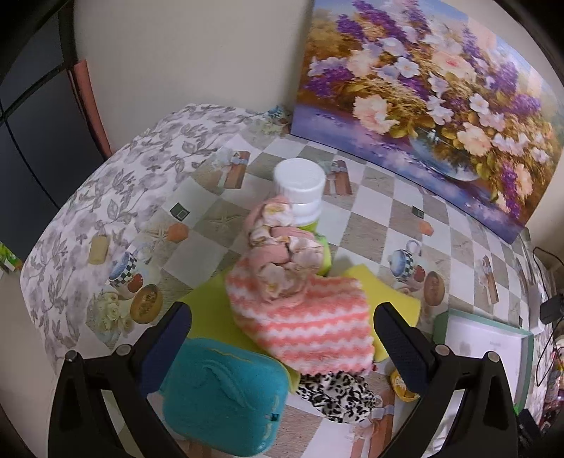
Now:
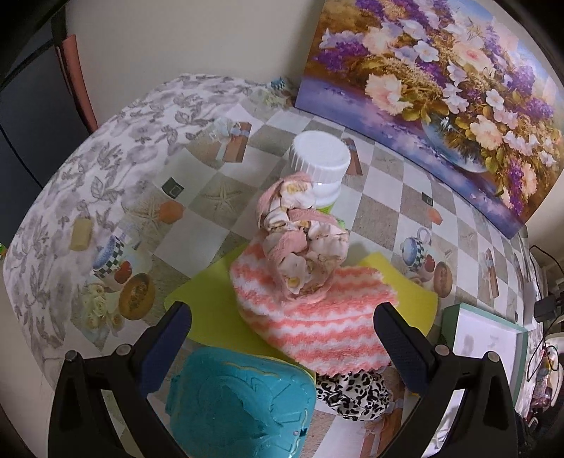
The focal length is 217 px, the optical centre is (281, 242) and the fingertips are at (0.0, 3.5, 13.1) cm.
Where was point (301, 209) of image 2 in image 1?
[281, 227]
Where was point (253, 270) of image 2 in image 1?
[242, 279]
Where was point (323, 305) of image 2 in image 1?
[299, 308]
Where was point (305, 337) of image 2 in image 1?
[290, 339]
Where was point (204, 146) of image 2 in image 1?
[207, 174]
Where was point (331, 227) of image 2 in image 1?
[307, 241]
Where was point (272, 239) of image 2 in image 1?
[255, 251]
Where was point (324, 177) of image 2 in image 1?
[300, 198]
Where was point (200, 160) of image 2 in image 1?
[203, 187]
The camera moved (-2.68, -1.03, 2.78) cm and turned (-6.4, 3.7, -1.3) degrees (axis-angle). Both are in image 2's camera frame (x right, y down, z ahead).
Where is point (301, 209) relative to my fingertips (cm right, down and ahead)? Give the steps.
In image 1: (281, 227)
Lens distortion: small
Without the rotation = (281, 227) rotated by (6.4, -3.7, 1.3) degrees = (267, 202)
Parallax in x = 267 - 301 = -34 px
Pixels from centre = 267 - 281 = -14 px
Depth = (focal length * move right - pixels from centre * move ahead) / parallax = (217 * (-2.68) - (-14) * 2.78) / (-34) = (-581.56 - (-38.92)) / (-34) = -542.64 / (-34) = 16.0 cm
Right of the camera = (x - centre x) * depth / focal length = (301 - 281) * 16.0 / 217 = 1.5 cm
Down from the camera = (y - centre y) * depth / focal length = (209 - 242) * 16.0 / 217 = -2.4 cm
Offset = (right, down, depth) - fingertips = (1.5, -2.4, 16.0) - (0.0, 3.5, 13.1) = (1.5, -5.9, 2.9) cm
Is that point where the fingertips would close? no
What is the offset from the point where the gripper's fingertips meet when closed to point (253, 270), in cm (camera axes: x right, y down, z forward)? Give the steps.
In image 1: (242, 279)
Lens distortion: small
Without the rotation = (242, 279) rotated by (6.4, -3.7, 1.3) degrees = (227, 254)
Parallax in x = 227 - 253 = -26 px
Pixels from centre = 227 - 281 = -54 px
Depth = (focal length * move right - pixels from centre * move ahead) / parallax = (217 * (-2.68) - (-54) * 2.78) / (-26) = (-581.56 - (-150.12)) / (-26) = -431.44 / (-26) = 16.6 cm
Right of the camera = (x - centre x) * depth / focal length = (253 - 281) * 16.6 / 217 = -2.1 cm
Down from the camera = (y - centre y) * depth / focal length = (270 - 242) * 16.6 / 217 = 2.1 cm
Offset = (right, down, depth) - fingertips = (-2.1, 2.1, 16.6) - (0.0, 3.5, 13.1) = (-2.1, -1.4, 3.5) cm
Is that point where the fingertips would close? no
